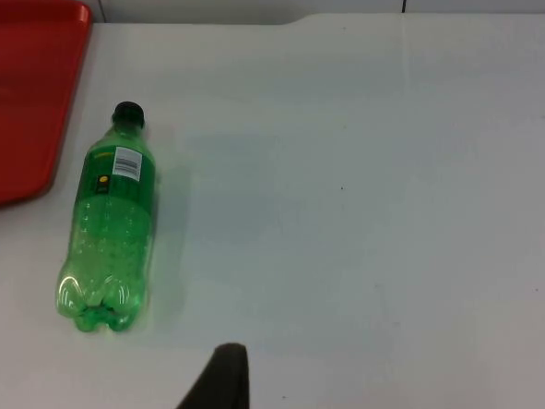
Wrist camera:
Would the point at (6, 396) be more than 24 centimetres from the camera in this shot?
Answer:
Yes
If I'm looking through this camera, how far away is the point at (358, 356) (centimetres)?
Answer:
41.8 centimetres
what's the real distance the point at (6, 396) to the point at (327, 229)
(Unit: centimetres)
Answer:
28.6 centimetres
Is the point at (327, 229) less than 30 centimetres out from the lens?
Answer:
No
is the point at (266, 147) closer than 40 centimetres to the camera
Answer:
No
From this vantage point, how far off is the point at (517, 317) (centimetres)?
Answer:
43.4 centimetres
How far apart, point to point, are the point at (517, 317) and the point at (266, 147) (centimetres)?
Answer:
28.3 centimetres
